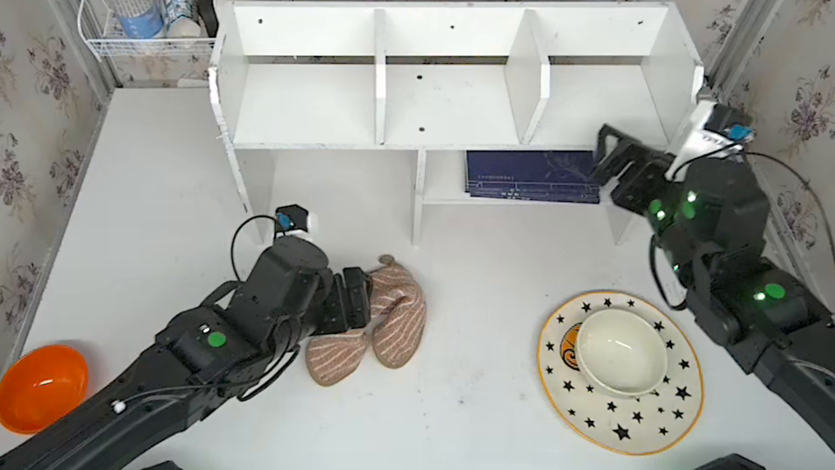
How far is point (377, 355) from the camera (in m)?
0.873
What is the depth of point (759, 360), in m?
0.527
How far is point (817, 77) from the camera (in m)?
1.033
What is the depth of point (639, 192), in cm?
67.2
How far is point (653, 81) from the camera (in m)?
0.881
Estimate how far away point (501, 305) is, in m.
0.923
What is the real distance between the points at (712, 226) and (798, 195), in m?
0.652
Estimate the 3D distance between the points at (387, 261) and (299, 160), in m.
0.262
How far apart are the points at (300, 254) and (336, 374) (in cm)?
32.6
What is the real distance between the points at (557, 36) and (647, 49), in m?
0.126
